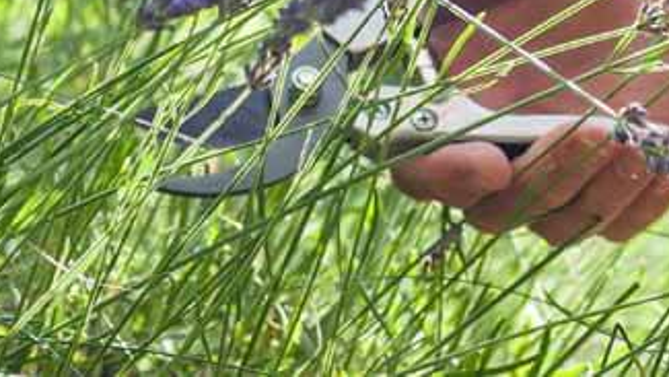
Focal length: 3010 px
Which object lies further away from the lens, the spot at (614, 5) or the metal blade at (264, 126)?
The spot at (614, 5)
